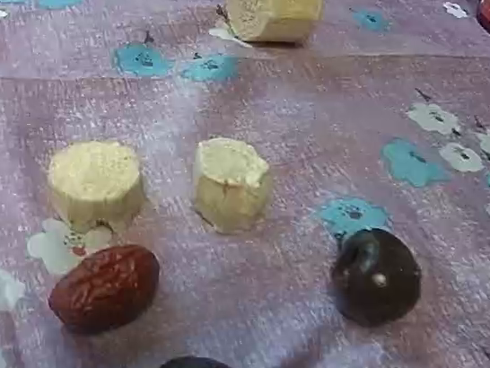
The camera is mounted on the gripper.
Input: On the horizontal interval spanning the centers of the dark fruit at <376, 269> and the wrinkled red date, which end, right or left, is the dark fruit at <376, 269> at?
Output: Right
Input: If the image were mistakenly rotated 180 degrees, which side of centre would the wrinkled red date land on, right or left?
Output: Right
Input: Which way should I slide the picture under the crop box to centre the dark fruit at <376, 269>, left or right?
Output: Left
